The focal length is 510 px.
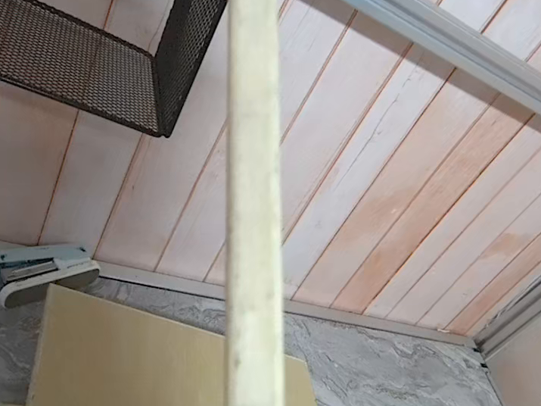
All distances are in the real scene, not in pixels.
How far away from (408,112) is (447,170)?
0.11m

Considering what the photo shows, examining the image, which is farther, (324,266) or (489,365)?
(489,365)

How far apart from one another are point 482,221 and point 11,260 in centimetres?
59.9

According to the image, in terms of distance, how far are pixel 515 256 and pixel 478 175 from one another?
20.4 centimetres

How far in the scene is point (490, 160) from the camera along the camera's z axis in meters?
0.65

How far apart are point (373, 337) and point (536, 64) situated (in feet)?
1.26

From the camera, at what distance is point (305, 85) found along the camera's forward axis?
1.704 ft

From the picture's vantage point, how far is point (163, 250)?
60.2 centimetres

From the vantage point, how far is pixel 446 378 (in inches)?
29.48

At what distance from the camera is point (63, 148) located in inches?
19.23

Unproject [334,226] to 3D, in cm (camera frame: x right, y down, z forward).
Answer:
(8.0, 3.2, 65.4)

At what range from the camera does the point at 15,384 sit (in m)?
0.43

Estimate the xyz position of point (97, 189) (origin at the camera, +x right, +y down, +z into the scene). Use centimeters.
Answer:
(-18.0, -1.1, 52.7)

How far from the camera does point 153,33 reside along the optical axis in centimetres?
44.4

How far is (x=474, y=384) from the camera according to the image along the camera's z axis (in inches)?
30.40

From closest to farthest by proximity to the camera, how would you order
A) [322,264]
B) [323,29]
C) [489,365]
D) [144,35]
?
[144,35] < [323,29] < [322,264] < [489,365]

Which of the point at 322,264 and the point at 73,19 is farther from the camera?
the point at 322,264

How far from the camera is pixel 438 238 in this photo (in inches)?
28.41

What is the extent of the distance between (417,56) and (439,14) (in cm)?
6.9

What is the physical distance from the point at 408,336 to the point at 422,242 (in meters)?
0.15

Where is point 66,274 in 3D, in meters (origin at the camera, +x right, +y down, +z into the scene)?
(-0.209, 0.070, 0.511)

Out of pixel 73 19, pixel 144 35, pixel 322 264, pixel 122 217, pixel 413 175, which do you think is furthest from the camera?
pixel 322 264
